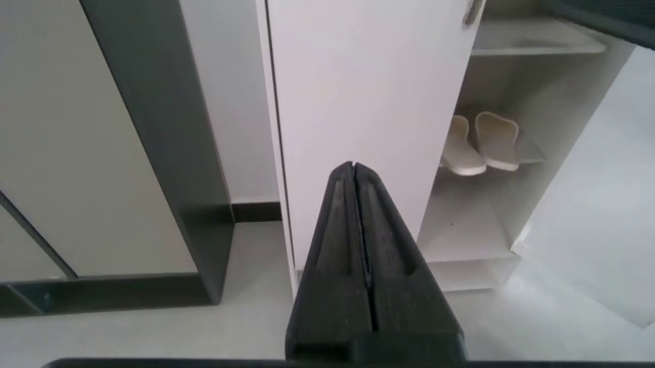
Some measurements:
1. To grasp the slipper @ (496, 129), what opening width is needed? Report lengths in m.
0.077m
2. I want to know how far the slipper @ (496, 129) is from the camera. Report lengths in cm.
64.7cm
